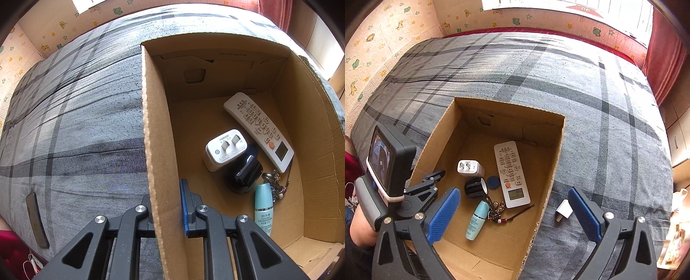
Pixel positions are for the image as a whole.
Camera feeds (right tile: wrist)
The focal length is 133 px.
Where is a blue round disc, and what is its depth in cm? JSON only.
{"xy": [493, 182], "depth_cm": 26.6}
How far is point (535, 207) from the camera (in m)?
0.241
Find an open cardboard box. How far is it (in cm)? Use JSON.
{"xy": [558, 150], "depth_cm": 16.7}
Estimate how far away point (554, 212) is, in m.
0.235
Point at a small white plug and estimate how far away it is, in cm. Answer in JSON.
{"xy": [564, 210], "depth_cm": 21.6}
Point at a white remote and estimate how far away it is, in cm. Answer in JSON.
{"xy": [510, 172], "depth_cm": 25.7}
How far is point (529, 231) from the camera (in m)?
0.218
